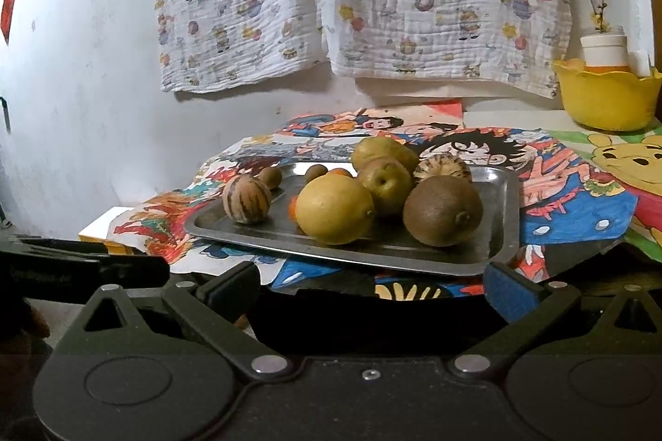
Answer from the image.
Where should a robot be, left or right of the brown kiwi, to push it away from the side edge of the picture it's nearest? right
If air were blown at the brown kiwi from the photo's middle outward, which way would the brown kiwi be pushed, right or left? right
If the arm reached for the image centre instead of the yellow bowl at 608,100, which way would it need to shift to reach the yellow bowl at 608,100, left or right? right
To group a napkin with the yellow bowl at 608,100, which side of the photo, right or left, should it be placed on? right
